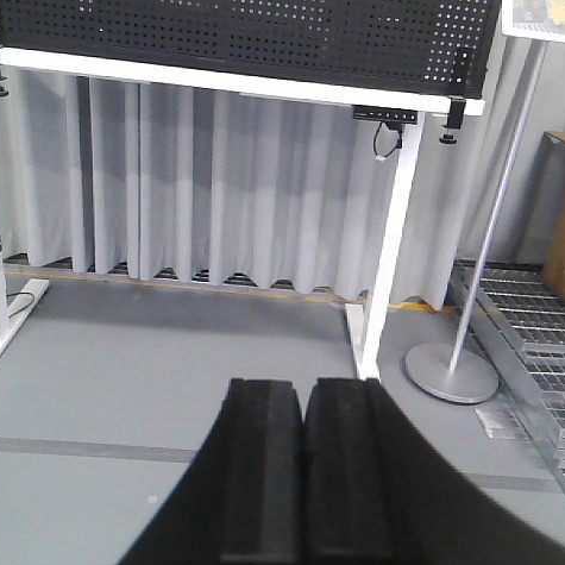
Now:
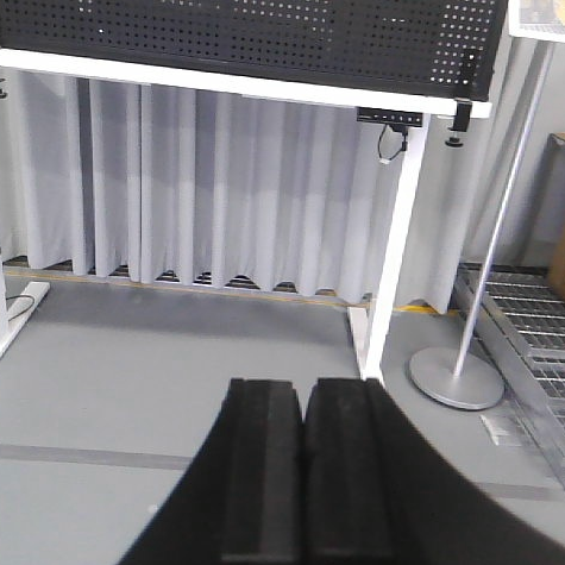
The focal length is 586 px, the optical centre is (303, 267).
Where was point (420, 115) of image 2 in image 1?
[415, 113]
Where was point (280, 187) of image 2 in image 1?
[277, 185]
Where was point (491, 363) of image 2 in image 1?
[486, 358]
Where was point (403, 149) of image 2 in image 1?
[399, 146]
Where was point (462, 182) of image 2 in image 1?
[457, 180]
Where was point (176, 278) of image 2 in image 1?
[175, 276]
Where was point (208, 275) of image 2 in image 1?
[206, 272]
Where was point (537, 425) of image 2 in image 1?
[530, 418]
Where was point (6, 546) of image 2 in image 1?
[9, 536]
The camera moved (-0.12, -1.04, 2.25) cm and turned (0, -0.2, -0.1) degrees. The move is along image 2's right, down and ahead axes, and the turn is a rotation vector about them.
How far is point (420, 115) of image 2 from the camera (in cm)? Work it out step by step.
In image 1: (415, 113)
Lens distortion: small
Corrected for the turn = (415, 113) rotated by (0, 0.2, 0.1) degrees = (417, 113)
Shift in x = 417 - 420 = -3 px, too small to triangulate
Depth: about 113.8 cm
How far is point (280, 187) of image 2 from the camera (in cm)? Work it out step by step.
In image 1: (277, 185)
Lens distortion: small
Corrected for the turn = (277, 185) rotated by (0, 0.2, 0.1) degrees = (279, 185)
Shift in y = 185 - 187 = -2 px, too small to triangulate
Depth: about 193.2 cm
